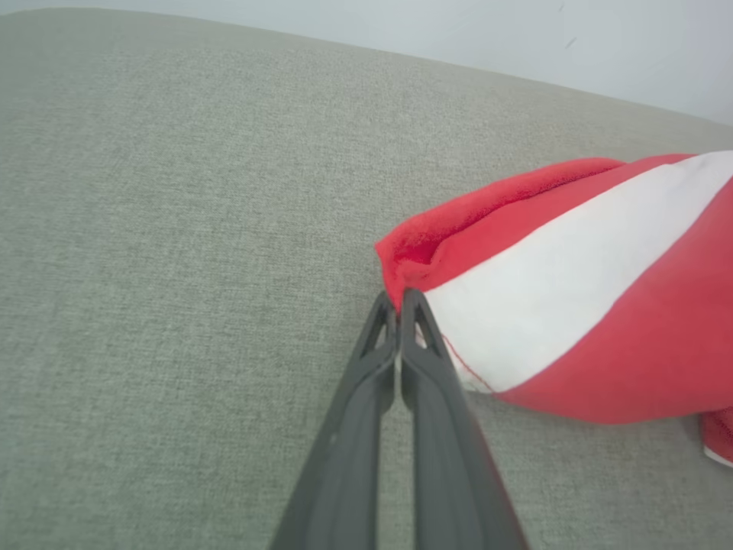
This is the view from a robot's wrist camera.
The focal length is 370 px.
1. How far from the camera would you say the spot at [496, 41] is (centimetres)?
roughly 48.7 cm
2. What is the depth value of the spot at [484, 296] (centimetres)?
roughly 13.1 cm
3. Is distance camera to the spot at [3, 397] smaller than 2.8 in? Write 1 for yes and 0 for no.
0
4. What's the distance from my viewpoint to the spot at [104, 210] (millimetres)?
roughly 177 mm
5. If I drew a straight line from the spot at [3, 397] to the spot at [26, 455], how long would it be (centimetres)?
roughly 2.3 cm
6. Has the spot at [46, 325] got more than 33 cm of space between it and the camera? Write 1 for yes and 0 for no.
0
